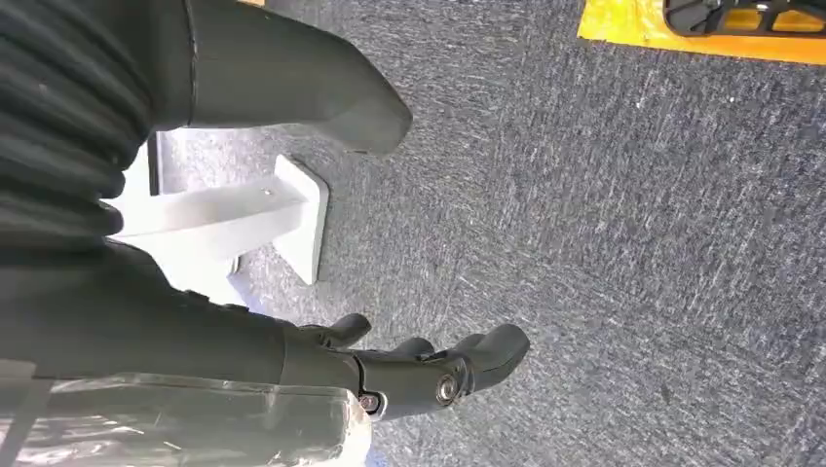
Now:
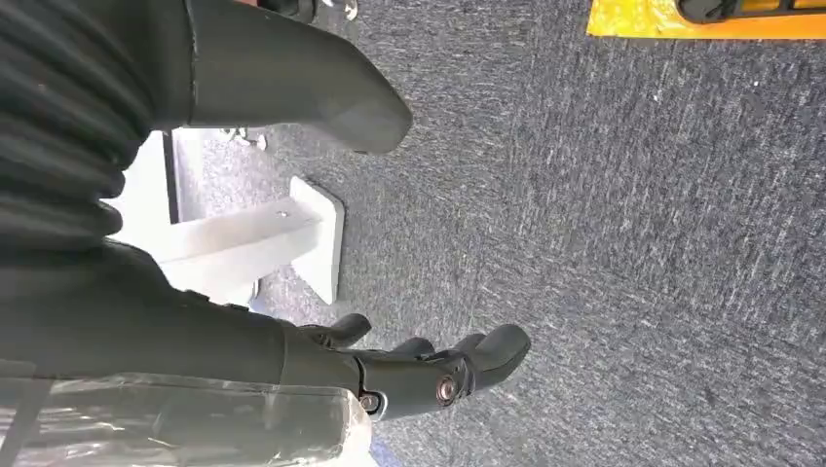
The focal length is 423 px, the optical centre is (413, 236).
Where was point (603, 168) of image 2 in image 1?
[583, 170]
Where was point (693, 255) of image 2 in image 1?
[661, 260]
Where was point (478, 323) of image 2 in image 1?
[454, 312]
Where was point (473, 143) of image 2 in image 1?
[460, 135]
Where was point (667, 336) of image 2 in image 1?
[631, 334]
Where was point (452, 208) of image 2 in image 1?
[435, 198]
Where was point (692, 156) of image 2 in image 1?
[667, 164]
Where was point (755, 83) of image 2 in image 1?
[731, 99]
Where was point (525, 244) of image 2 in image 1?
[504, 238]
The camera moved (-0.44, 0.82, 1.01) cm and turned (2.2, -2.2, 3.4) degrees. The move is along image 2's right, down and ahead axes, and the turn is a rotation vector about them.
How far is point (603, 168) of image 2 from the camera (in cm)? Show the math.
Same point in image 1: (583, 170)
Lens distortion: small
With the camera's turn undone = (583, 170) rotated by (-2.2, 2.2, -3.4) degrees = (597, 175)
Shift in y = 175 − 168 = 7 px, too small to triangulate
Depth ≈ 60.4 cm
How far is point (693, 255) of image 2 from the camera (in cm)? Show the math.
Same point in image 1: (661, 260)
Lens distortion: small
With the camera's turn undone = (661, 260) rotated by (-2.2, 2.2, -3.4) degrees = (685, 261)
Shift in x = 685 − 693 = -8 px, too small to triangulate
Depth ≈ 53.5 cm
